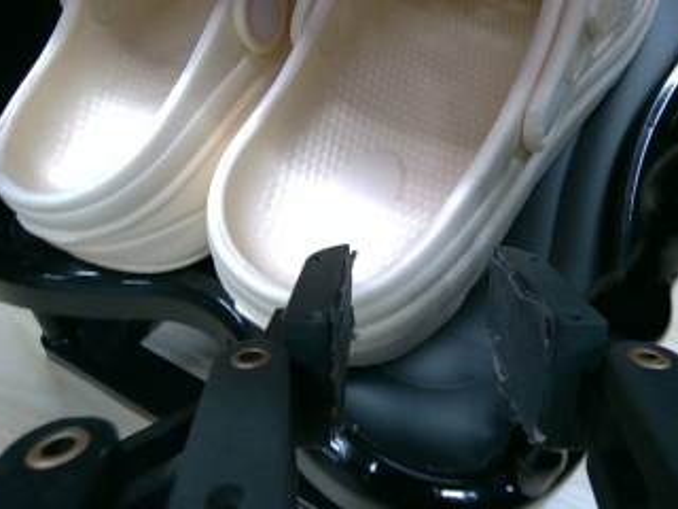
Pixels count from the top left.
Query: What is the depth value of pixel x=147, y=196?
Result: Around 15.6 centimeters.
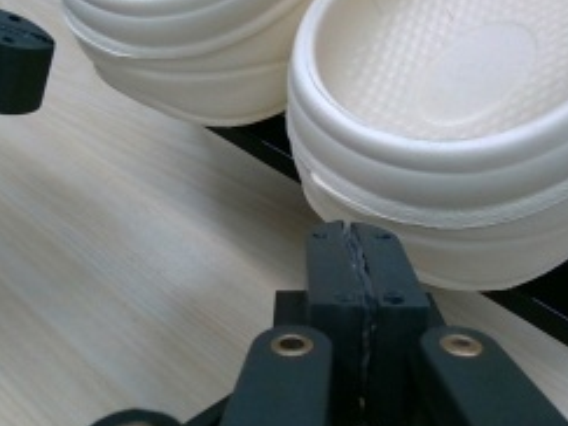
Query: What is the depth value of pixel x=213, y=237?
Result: Around 25.2 centimeters.
